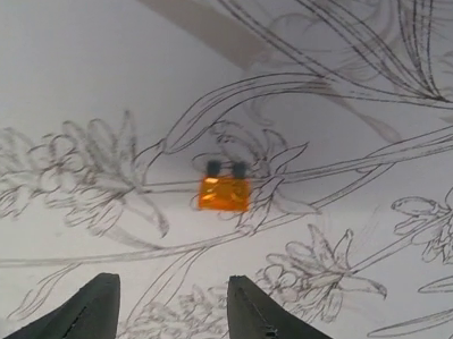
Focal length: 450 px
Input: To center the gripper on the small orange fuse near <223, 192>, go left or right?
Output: Right.
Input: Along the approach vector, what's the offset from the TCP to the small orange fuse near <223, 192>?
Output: Approximately 0.038 m.
